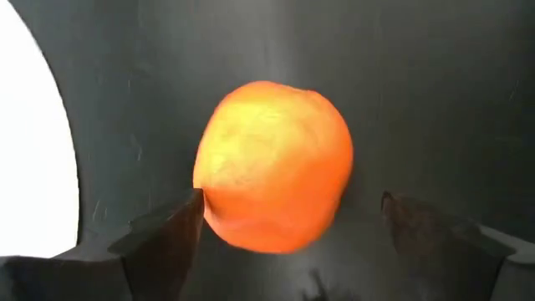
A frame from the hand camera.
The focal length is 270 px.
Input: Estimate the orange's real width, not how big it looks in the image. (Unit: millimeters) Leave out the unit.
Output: 60
